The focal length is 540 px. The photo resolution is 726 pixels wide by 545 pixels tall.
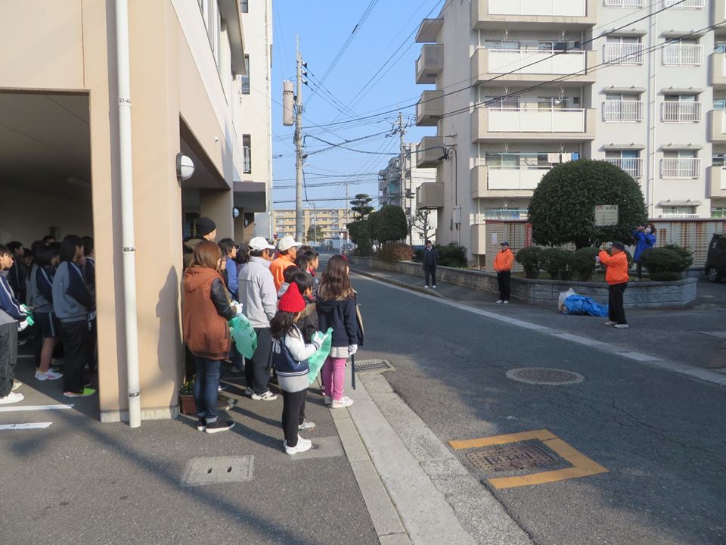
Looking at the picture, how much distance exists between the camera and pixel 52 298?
6.25m

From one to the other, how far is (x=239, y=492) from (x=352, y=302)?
2.35 m

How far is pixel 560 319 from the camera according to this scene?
12.1 m

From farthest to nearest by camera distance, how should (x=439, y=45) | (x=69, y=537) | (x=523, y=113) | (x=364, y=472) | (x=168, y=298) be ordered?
(x=439, y=45) > (x=523, y=113) > (x=168, y=298) > (x=364, y=472) > (x=69, y=537)

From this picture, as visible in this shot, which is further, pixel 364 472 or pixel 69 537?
pixel 364 472

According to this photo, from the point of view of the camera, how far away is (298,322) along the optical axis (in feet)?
15.2

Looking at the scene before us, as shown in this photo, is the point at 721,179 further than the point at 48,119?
Yes

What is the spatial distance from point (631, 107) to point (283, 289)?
2710 cm

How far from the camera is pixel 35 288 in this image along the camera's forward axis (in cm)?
658

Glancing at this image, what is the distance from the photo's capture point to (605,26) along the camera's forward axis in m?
26.9

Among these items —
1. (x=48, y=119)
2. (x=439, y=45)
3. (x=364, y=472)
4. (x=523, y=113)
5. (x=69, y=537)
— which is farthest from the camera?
(x=439, y=45)

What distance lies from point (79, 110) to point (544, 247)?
1364 centimetres

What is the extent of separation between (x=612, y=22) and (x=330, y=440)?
29107 millimetres

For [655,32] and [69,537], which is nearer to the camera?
[69,537]

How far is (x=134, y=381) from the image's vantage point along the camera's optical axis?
493cm

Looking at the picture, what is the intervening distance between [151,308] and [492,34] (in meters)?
26.2

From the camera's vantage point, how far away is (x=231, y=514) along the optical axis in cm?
353

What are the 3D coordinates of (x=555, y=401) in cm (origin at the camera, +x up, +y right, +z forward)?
(-143, 213, 594)

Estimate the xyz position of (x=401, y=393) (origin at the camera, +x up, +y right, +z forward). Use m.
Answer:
(-1.47, 0.46, 6.49)

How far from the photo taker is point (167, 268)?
16.7 feet

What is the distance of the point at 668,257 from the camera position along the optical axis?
14188mm

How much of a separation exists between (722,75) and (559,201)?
18.4m

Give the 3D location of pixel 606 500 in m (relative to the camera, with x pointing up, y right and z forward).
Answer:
(-1.58, 1.69, 3.72)
